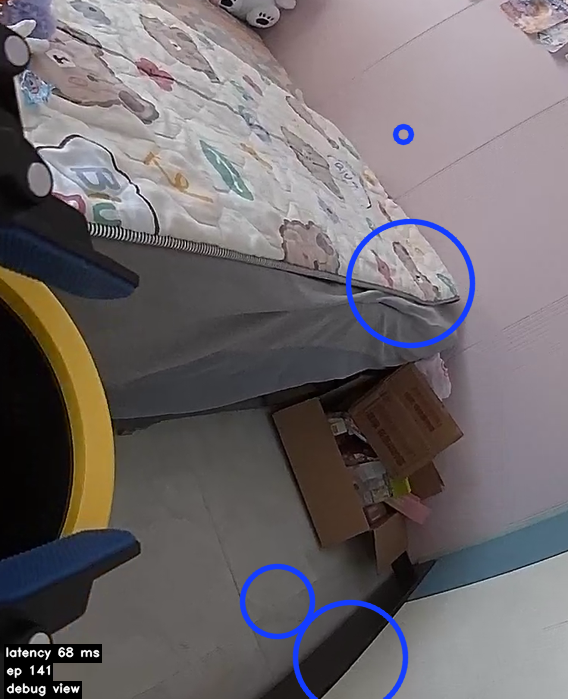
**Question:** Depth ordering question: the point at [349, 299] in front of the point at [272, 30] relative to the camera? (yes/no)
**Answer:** yes

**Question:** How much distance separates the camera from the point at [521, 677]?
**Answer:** 510 mm

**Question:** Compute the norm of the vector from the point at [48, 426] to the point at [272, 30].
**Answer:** 2426 mm

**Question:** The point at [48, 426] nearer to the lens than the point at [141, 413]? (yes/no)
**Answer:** yes

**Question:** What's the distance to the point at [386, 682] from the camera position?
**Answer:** 693 mm

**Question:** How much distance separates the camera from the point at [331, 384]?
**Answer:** 1273 mm

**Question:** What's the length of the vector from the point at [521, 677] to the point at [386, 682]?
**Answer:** 284 mm

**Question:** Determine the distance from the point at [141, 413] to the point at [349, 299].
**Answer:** 374 mm

